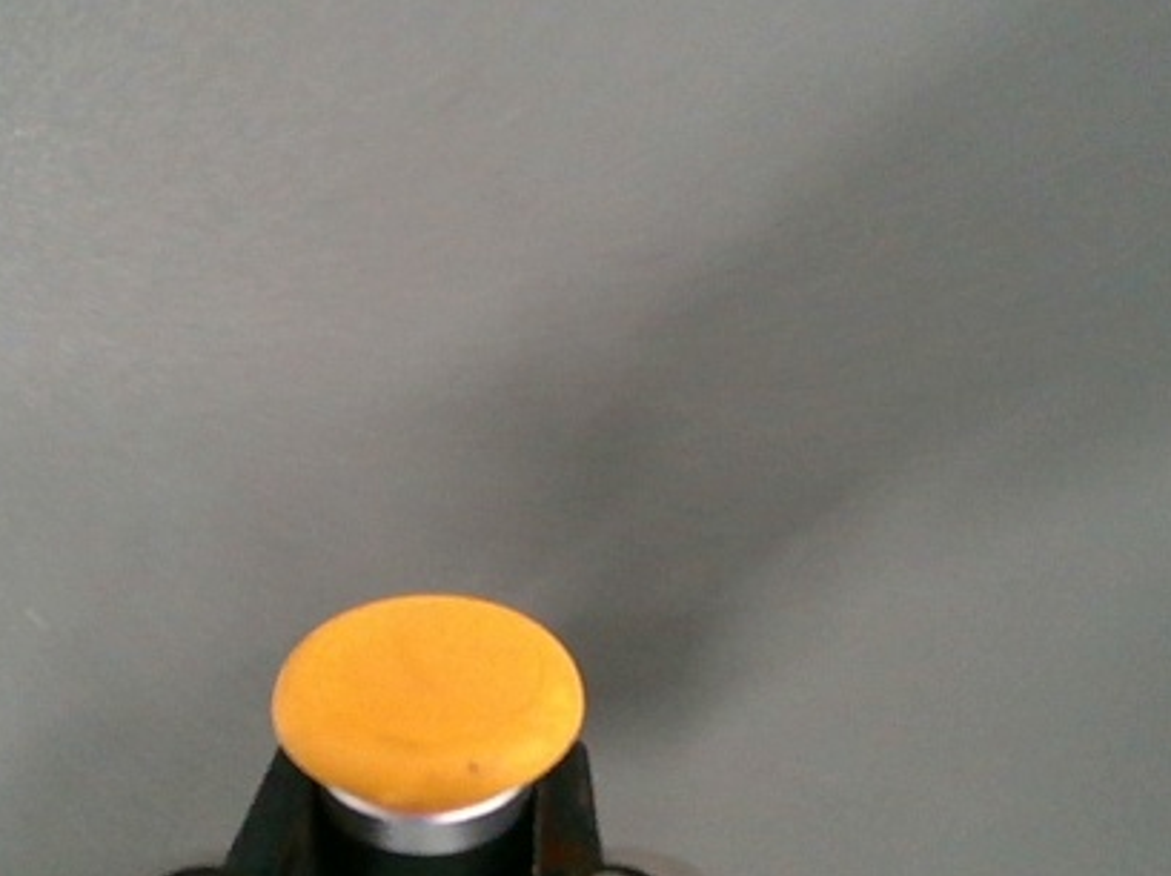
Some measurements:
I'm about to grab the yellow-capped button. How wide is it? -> 1.6 inches
